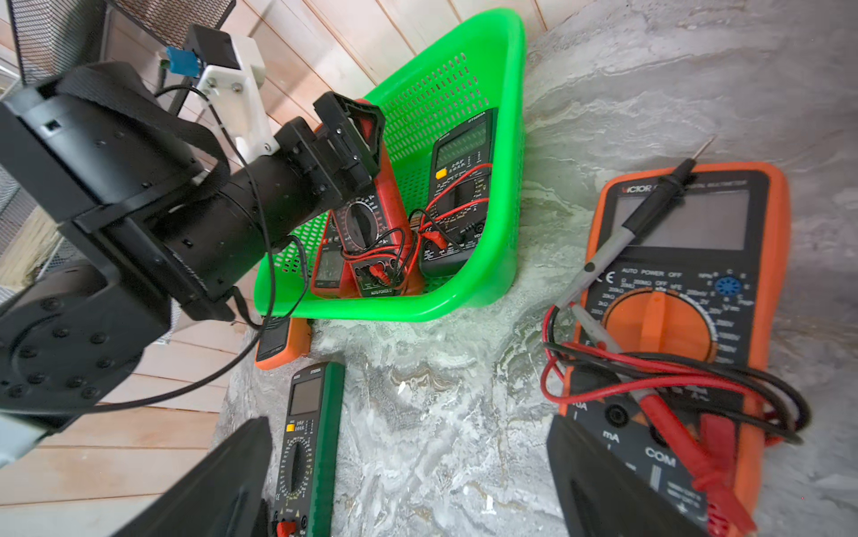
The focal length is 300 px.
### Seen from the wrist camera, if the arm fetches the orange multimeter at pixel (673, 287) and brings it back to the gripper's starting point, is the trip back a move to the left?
yes

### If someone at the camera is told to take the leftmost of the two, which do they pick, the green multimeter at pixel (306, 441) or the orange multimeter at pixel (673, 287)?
the green multimeter

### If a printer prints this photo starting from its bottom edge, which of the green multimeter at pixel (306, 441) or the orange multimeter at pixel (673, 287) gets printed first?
the green multimeter

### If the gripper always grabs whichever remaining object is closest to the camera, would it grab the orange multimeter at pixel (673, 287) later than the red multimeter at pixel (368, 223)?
no

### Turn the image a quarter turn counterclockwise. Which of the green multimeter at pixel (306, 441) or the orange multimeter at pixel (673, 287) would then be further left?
the orange multimeter

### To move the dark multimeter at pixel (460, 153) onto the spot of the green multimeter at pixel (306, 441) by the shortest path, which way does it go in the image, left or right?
left

